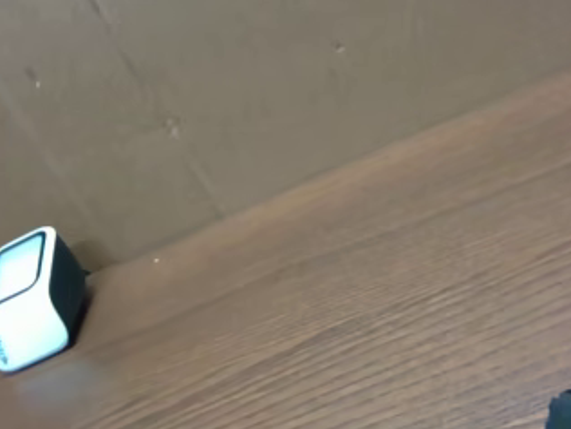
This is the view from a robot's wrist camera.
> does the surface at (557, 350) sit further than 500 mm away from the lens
No.
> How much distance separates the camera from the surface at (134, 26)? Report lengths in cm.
Around 57 cm.
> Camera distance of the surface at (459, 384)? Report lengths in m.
Around 0.32 m.
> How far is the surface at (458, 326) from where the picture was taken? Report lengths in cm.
Around 36 cm.
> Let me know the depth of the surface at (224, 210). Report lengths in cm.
Around 67 cm.
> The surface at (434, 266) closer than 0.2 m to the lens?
No.
